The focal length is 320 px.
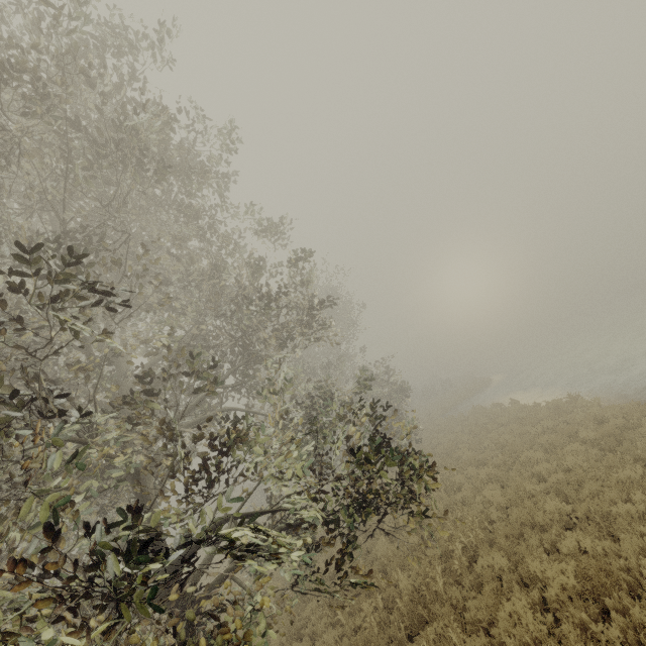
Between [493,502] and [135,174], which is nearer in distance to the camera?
[135,174]

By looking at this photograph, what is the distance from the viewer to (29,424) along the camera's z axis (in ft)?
10.2

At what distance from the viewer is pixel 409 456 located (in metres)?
6.98

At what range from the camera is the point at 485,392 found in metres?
33.4

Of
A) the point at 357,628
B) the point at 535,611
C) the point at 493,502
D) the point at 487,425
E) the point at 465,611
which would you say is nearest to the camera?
the point at 535,611

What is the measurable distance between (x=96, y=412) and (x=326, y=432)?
4.14 metres

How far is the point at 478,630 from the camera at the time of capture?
6.27 m

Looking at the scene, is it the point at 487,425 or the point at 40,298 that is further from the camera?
the point at 487,425

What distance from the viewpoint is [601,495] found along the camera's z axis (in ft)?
26.3

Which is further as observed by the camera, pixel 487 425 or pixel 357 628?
pixel 487 425

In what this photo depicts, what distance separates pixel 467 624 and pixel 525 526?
10.4 feet

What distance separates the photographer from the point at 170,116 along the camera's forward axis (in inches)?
271

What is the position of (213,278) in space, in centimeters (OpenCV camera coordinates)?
(-308, -126, 908)

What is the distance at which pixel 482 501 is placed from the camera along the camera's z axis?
11.0 m

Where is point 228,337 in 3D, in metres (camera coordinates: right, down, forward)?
(-2.63, 0.41, 9.00)

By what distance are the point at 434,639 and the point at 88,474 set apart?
23.5 feet

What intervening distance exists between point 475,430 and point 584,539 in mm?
12812

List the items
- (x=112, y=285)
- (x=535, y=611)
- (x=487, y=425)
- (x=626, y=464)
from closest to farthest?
1. (x=112, y=285)
2. (x=535, y=611)
3. (x=626, y=464)
4. (x=487, y=425)

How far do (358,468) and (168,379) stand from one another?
3568 millimetres

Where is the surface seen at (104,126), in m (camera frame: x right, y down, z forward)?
(-4.03, -3.62, 5.96)

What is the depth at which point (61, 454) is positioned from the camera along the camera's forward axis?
254 centimetres

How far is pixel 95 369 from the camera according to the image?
23.0 ft
